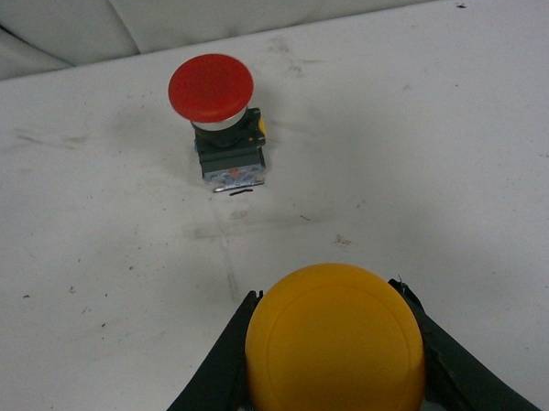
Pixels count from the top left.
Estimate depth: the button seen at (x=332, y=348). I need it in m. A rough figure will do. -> 0.07 metres
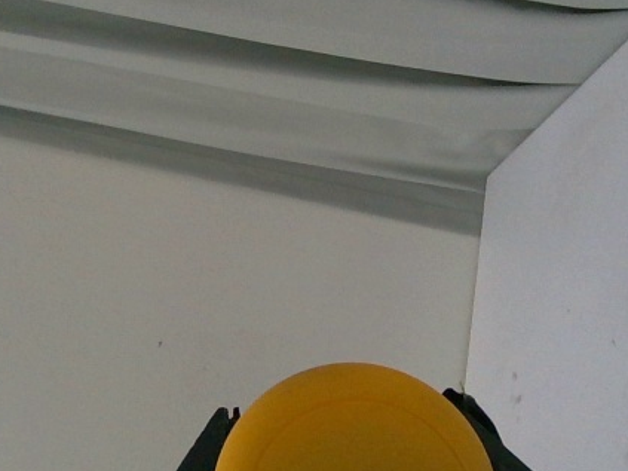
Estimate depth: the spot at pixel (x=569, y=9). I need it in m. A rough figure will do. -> 0.57 metres
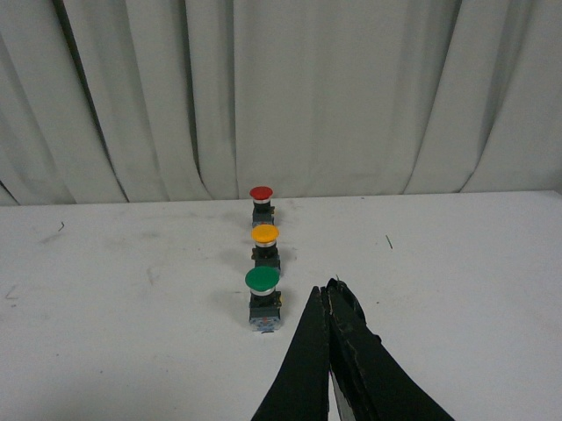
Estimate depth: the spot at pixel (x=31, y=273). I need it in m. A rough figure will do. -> 0.54 metres
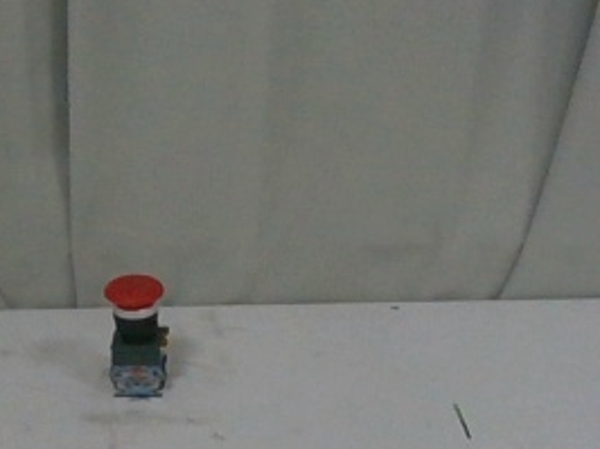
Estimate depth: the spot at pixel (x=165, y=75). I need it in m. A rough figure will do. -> 0.61 metres
